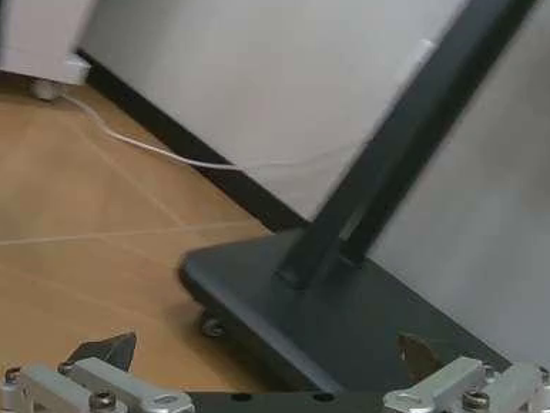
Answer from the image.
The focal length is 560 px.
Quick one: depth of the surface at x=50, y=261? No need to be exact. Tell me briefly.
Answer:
Close to 63 cm.
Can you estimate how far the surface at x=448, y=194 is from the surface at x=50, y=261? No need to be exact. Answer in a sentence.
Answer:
It comes to 61 cm.
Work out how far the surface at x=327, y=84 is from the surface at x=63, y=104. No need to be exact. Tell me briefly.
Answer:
52 cm or so.
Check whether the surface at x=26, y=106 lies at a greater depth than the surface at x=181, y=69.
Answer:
No.
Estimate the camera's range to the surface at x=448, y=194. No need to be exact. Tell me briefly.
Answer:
Maybe 91 cm.
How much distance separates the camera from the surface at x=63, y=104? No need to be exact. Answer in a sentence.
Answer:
The camera is 108 cm from the surface at x=63, y=104.
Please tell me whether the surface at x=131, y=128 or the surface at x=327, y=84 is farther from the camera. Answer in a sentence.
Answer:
It's the surface at x=131, y=128.
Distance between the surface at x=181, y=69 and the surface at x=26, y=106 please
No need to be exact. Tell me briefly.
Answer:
Just about 32 cm.
